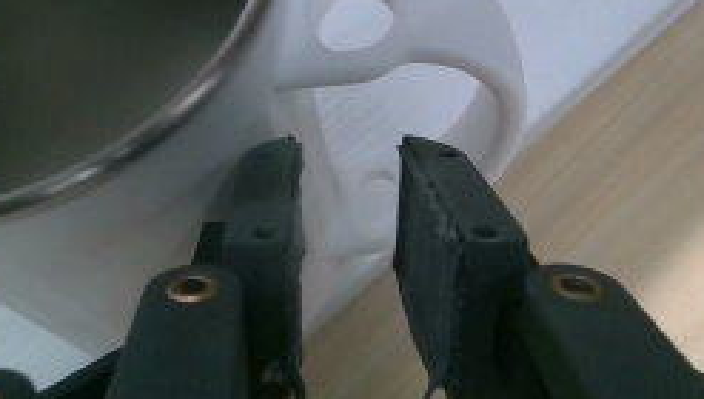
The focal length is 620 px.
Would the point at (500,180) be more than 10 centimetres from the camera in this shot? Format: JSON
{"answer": true}

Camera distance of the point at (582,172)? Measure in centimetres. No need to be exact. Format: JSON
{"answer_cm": 20}

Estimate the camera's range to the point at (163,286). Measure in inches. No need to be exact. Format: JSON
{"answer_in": 3}

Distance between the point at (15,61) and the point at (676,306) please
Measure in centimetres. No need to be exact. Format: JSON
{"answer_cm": 19}

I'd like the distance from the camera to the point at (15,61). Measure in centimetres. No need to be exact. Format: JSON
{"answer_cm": 14}

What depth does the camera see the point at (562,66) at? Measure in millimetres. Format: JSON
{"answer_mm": 205}

